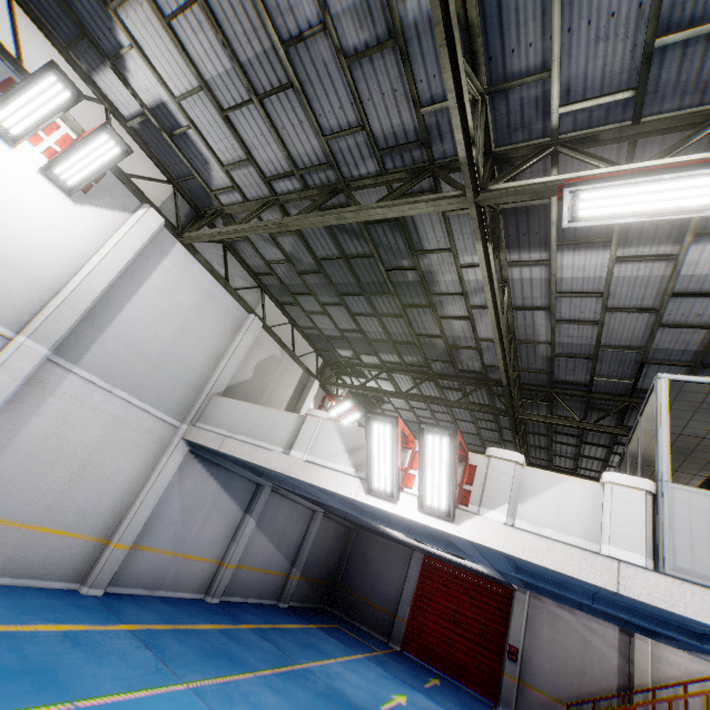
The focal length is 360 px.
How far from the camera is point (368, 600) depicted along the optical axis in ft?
53.9

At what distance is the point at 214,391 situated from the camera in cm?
1036

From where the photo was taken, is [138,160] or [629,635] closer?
[138,160]

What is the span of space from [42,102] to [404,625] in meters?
19.9

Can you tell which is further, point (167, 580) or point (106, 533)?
point (167, 580)

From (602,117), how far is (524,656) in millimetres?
17099

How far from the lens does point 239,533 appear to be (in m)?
11.8

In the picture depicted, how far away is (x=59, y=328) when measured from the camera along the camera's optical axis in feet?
23.5

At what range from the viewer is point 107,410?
27.0 ft

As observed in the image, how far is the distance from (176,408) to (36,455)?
2.99 meters

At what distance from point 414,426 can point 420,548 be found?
247 inches

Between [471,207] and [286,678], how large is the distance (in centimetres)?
1054

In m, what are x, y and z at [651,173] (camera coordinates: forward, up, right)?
(3.95, 2.02, 3.29)

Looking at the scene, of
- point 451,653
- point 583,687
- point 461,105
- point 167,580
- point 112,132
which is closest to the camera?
point 461,105

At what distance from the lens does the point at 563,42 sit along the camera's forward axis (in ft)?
14.5

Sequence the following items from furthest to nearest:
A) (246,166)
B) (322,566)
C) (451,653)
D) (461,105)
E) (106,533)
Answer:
(322,566)
(451,653)
(106,533)
(246,166)
(461,105)

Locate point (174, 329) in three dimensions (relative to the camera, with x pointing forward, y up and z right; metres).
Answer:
(9.41, 0.66, -4.78)

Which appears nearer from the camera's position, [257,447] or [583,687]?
[257,447]

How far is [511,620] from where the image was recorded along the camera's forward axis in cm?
1395

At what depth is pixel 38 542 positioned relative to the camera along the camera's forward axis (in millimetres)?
7360

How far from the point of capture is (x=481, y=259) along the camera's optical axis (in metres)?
6.23

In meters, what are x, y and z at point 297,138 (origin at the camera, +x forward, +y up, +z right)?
(6.87, 4.17, -1.10)

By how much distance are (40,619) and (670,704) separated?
15.4m
